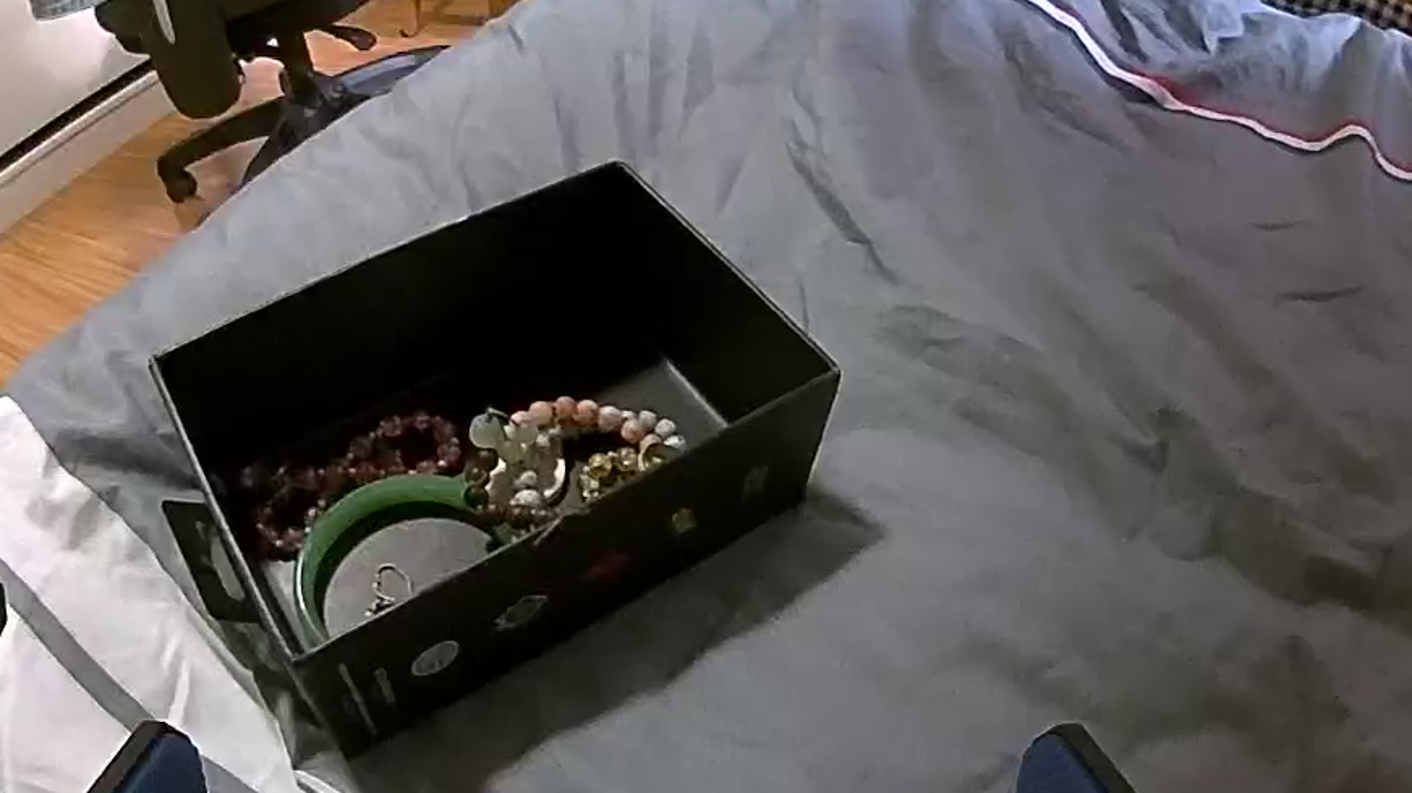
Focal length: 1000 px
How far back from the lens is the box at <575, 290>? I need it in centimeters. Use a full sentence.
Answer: The estimated depth of the box at <575, 290> from the camera is 36.1 cm.
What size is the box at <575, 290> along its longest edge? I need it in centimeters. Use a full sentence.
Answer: The longest visible dimension of the box at <575, 290> is 19.3 cm.
